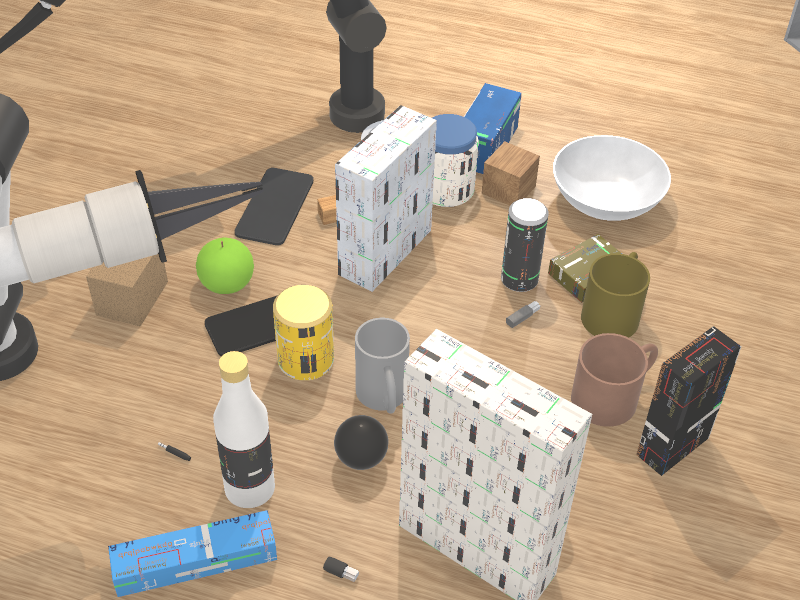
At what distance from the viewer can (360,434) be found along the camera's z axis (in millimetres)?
1360

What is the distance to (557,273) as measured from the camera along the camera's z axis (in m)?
1.62

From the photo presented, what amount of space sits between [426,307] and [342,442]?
0.29 metres

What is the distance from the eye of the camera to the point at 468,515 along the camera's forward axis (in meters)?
1.24

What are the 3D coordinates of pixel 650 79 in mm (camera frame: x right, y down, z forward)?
(426, -375, 1964)

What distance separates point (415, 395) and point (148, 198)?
13.88 inches

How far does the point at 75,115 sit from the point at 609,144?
85.5 centimetres

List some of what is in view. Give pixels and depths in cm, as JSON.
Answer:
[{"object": "cube", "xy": [327, 209], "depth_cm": 168.1}]

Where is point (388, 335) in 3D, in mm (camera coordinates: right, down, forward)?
(-15, 45, 1456)

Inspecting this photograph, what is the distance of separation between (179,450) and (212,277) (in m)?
0.26

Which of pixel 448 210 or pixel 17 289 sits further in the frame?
pixel 448 210

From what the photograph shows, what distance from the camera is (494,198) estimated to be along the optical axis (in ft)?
5.73

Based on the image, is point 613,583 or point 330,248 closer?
point 613,583

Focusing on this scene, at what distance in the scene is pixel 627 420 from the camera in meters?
1.46

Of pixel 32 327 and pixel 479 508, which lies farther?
pixel 32 327

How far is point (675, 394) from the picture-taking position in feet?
4.28

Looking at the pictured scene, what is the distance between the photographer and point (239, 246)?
1570 millimetres

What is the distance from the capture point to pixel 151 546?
1.28 metres
